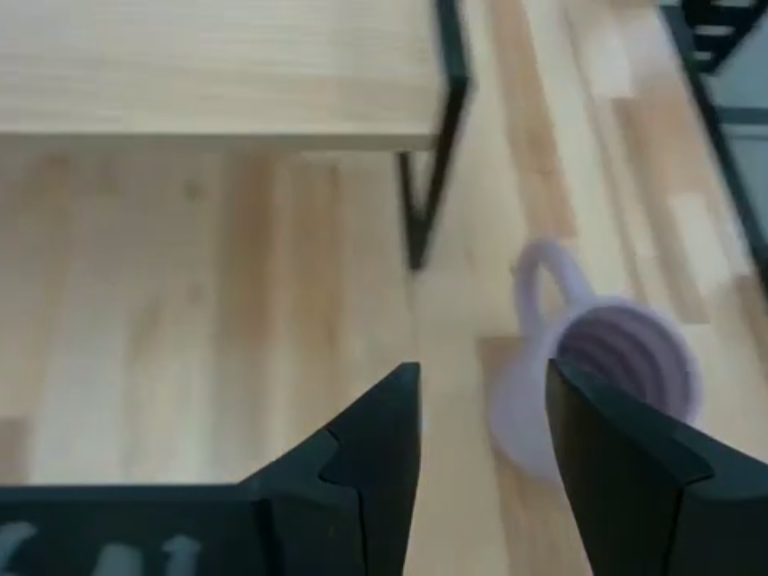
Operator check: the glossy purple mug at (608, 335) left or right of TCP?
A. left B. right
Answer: B
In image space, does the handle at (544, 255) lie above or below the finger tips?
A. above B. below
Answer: A
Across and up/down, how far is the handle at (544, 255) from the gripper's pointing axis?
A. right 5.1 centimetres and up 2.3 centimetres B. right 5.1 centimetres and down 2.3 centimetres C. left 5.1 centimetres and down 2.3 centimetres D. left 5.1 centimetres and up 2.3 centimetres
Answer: B
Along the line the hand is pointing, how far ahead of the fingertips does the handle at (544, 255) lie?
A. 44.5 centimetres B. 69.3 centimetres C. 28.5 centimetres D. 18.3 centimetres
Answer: D
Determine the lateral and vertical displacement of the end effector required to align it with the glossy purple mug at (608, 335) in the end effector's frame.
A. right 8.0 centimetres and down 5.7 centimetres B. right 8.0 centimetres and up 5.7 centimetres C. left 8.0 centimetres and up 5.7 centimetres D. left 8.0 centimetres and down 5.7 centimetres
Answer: A
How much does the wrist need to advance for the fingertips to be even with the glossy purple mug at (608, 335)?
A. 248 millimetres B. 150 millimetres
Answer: B
